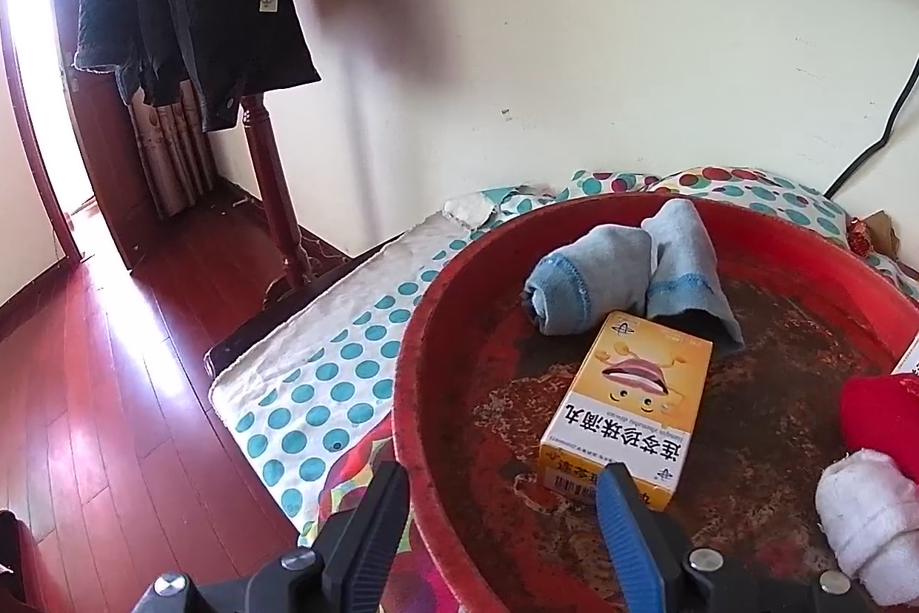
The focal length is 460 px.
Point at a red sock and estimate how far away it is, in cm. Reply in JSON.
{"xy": [889, 407], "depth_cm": 14.2}
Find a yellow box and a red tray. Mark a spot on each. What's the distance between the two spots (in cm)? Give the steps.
Yellow box: pixel (629, 407), depth ~ 16.8 cm
Red tray: pixel (518, 554), depth ~ 15.5 cm
Offset in the image plane ~ 6.8 cm
Depth offset = 16.8 - 15.5 = 1.3 cm
Total distance = sqrt(offset in the image plane**2 + depth offset**2) = sqrt(6.8**2 + 1.3**2) = 6.9 cm
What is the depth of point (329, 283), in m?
0.541
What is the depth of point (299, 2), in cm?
76.6
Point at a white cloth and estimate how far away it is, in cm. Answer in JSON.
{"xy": [864, 517], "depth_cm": 12.3}
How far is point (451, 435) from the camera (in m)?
0.193
